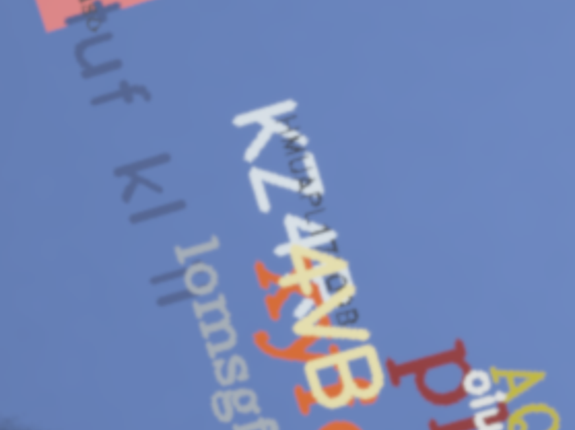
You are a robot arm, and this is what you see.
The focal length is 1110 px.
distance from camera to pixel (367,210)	15 cm
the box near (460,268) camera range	14 cm
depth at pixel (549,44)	14 cm
